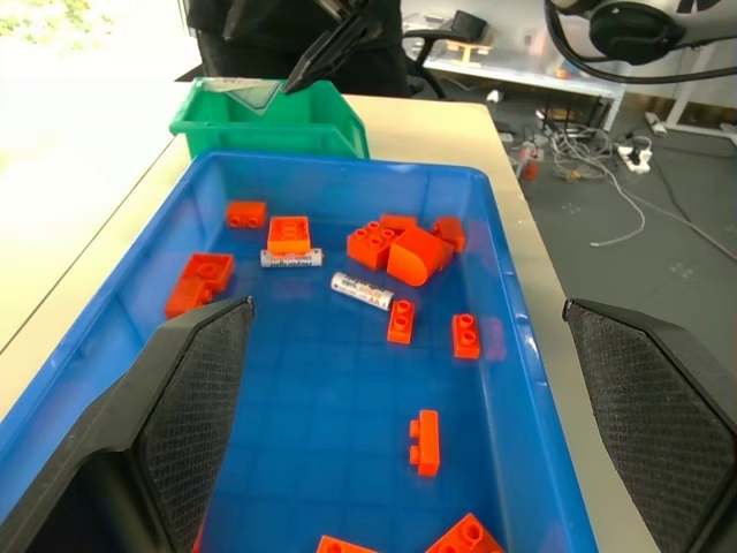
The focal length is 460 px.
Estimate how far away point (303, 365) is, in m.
0.280
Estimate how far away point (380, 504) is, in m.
0.221
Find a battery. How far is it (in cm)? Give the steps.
Location: (347, 285)
Endpoints: (331, 278), (390, 302)
Apparent span = sqrt((390 - 331)^2 + (302 - 278)^2) = 64 px
Actual span ≈ 4.6 cm
Distance from the camera = focal length * actual span / apparent span = 460 * 4.6 / 64 = 33.1 cm
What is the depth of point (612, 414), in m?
0.084
